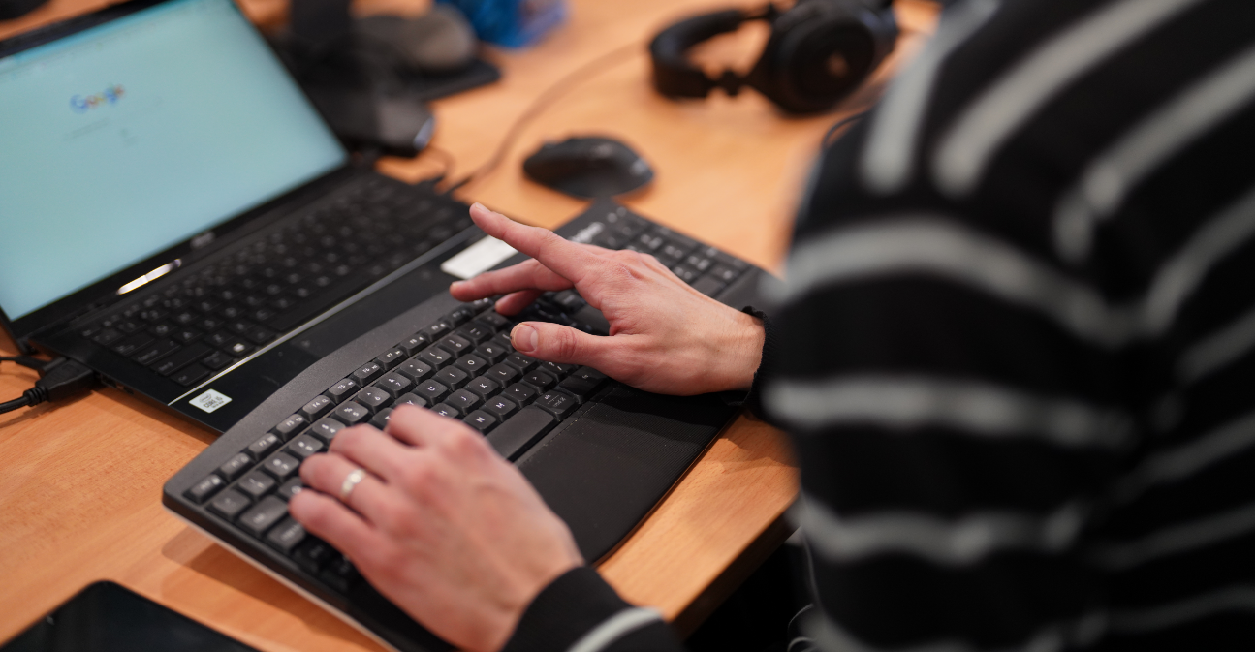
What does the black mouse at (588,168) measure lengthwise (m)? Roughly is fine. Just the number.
0.10

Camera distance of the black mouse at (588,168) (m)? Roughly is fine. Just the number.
0.93

